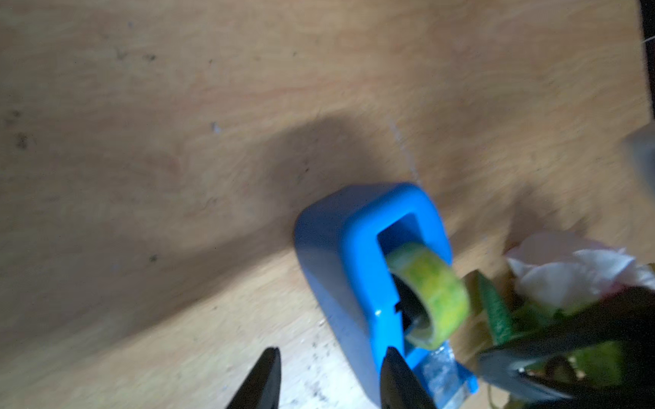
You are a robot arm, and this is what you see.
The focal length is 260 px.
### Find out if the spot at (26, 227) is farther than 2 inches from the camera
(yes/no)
yes

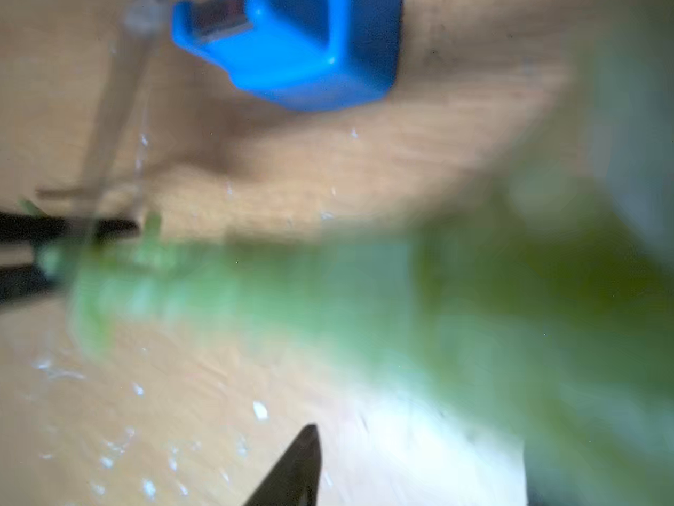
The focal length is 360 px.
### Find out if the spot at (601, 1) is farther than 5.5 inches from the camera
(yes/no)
no

